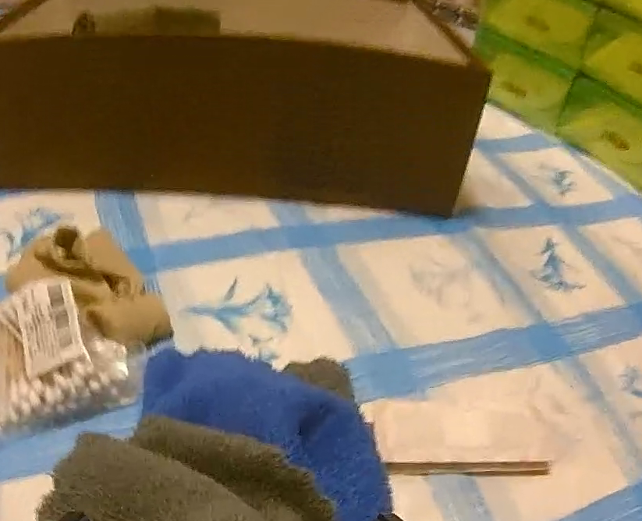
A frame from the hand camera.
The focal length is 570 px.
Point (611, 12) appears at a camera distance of 0.518 metres.
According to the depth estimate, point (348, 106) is 0.363 metres from the camera.
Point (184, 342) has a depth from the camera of 0.286 metres.
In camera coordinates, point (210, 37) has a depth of 0.329 metres.
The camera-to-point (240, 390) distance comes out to 0.186 metres.
